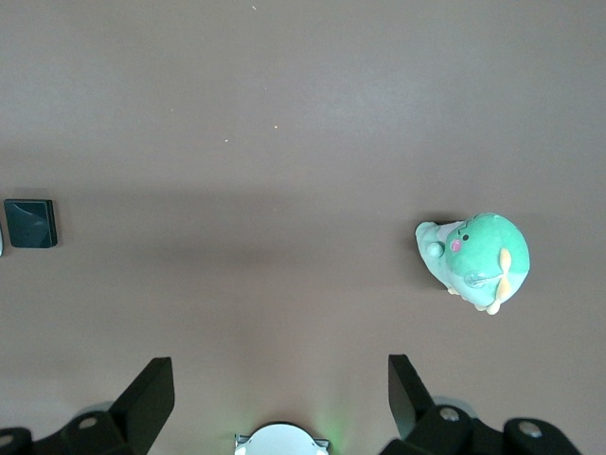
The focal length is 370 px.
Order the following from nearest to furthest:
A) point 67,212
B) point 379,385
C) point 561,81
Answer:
point 561,81 < point 67,212 < point 379,385

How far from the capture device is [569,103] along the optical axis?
1.882 feet

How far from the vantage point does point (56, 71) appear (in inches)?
22.63

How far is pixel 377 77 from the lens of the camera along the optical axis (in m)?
0.570

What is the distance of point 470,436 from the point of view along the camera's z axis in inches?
3.81

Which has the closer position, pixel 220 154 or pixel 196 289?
pixel 220 154

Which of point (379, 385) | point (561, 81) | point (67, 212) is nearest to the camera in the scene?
point (561, 81)

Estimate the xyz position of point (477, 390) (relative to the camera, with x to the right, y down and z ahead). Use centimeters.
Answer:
(33.3, 31.1, 70.1)

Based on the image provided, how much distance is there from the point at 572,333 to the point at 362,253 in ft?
1.382

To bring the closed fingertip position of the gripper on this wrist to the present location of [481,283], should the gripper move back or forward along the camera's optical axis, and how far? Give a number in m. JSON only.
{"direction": "forward", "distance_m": 0.300}

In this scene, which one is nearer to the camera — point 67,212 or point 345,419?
point 67,212

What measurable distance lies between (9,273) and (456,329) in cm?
82.1

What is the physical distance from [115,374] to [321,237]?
1.593ft

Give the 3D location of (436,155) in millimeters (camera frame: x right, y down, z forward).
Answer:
(215, -119, 597)

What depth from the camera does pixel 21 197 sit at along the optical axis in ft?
2.048

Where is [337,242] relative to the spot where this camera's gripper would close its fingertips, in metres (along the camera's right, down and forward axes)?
(0.066, -0.037, 0.471)

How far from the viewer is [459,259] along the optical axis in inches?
18.83

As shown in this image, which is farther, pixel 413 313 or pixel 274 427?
pixel 274 427

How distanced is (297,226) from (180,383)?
1.280 feet

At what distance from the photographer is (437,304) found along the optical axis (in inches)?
25.97

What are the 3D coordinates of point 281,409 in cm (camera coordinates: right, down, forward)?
(-4.7, 35.5, 71.9)

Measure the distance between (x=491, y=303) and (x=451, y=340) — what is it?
0.751 feet

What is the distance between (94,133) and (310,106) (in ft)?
1.170

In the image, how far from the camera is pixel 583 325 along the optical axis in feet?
2.178

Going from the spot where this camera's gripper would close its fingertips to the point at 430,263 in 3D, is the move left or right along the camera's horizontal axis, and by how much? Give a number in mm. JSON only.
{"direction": "right", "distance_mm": 206}

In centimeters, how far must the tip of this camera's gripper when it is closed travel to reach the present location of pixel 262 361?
56.8

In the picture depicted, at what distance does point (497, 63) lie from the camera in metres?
0.562
